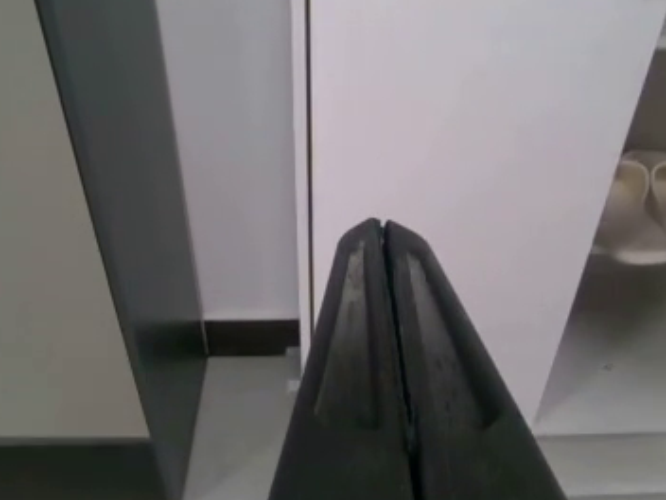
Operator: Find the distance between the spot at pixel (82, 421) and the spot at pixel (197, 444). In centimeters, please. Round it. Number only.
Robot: 22
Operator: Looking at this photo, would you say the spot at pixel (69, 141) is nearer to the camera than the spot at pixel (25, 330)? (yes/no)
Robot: yes
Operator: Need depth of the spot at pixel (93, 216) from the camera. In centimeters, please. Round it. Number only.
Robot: 50
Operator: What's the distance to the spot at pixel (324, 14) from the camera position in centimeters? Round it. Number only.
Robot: 42
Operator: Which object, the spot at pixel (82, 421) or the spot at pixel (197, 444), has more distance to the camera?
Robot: spot at pixel (197, 444)
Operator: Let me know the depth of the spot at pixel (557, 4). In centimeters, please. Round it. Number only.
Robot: 42
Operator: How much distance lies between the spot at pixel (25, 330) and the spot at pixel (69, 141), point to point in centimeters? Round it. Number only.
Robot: 21
